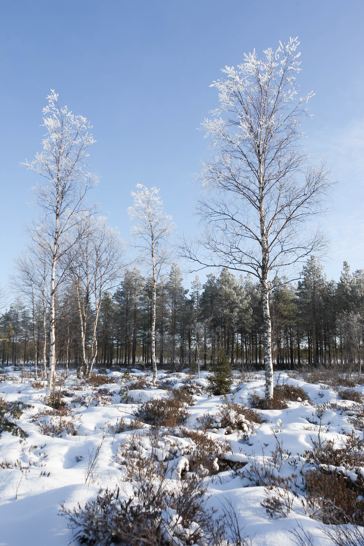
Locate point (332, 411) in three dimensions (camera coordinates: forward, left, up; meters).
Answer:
(7.55, -4.37, -4.02)

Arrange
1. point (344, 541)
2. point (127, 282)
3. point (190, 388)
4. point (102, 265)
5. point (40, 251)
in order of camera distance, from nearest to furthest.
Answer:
point (344, 541) < point (190, 388) < point (40, 251) < point (102, 265) < point (127, 282)

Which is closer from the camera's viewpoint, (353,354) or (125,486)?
(125,486)

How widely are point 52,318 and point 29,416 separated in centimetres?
362

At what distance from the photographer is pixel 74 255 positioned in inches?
567

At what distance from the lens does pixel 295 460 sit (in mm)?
4062

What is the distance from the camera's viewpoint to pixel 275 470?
3.94 metres

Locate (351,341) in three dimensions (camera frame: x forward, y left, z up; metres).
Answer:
(19.91, -12.97, -5.25)

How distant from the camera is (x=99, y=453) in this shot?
4574mm

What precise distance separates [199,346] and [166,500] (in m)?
25.0

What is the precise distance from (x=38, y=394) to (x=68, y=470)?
26.0 feet

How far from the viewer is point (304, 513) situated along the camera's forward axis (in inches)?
110

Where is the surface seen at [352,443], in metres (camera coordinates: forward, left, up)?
(4.74, -3.11, -3.11)

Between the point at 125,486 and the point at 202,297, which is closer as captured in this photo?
the point at 125,486

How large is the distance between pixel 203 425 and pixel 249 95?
11.2 metres

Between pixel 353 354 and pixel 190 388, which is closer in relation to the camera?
pixel 190 388

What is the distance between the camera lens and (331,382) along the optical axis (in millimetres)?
12109

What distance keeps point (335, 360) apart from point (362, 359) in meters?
8.11

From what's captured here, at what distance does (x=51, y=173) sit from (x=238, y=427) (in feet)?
37.8

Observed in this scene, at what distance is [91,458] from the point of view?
14.2 ft

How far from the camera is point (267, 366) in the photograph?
8625mm

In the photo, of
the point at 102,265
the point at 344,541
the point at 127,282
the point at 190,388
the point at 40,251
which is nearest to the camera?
the point at 344,541

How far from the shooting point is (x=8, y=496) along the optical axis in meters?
2.98
